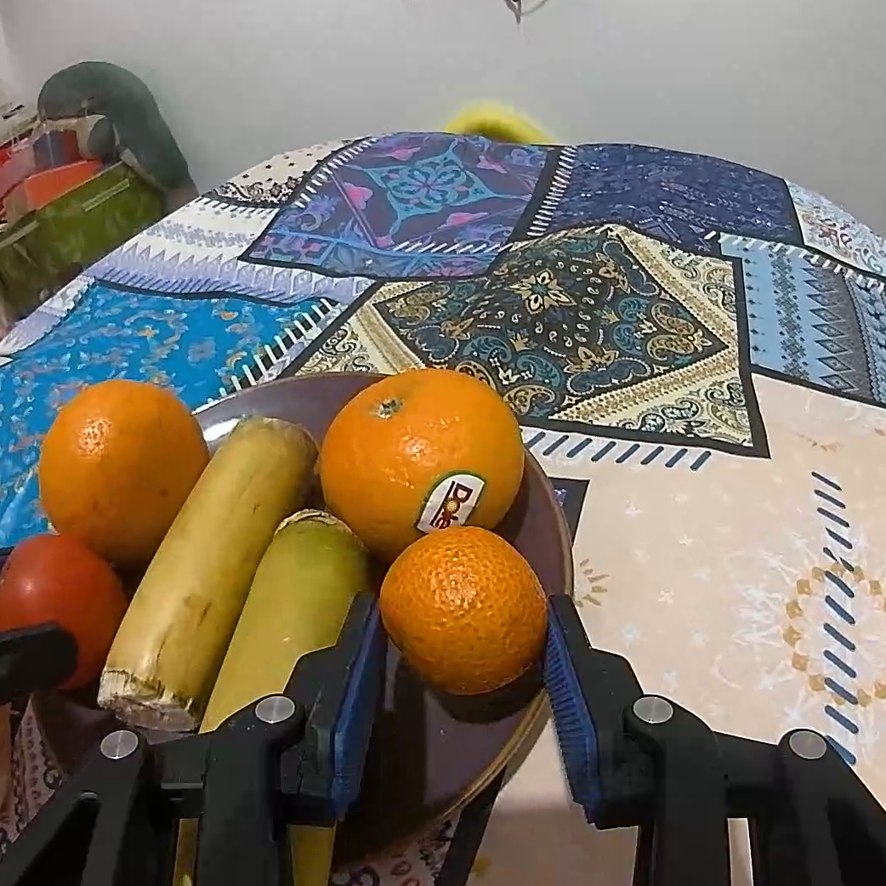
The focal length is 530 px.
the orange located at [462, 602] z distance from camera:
9.9 cm
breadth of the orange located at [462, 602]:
3.1 cm
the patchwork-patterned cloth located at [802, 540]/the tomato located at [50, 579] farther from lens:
The patchwork-patterned cloth
